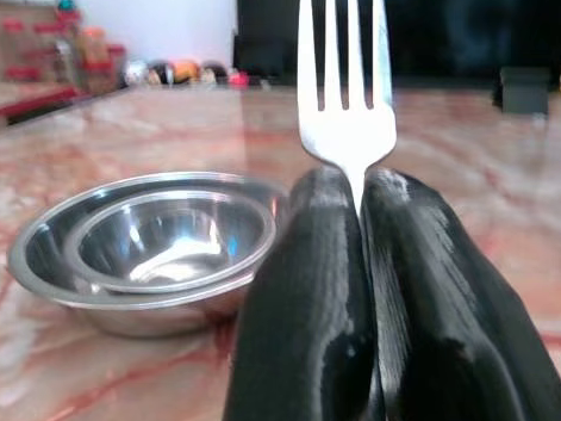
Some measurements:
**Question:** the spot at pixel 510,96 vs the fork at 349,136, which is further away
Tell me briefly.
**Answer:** Probably the spot at pixel 510,96.

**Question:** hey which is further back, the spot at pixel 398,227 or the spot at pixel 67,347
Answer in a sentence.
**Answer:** The spot at pixel 67,347, it's more distant.

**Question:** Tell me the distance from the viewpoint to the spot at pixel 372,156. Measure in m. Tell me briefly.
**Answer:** Close to 0.107 m.

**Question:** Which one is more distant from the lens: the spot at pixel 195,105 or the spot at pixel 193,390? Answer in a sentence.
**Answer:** The spot at pixel 195,105 is the farther one.

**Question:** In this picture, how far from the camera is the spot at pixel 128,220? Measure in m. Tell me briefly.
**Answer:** 0.304 m.

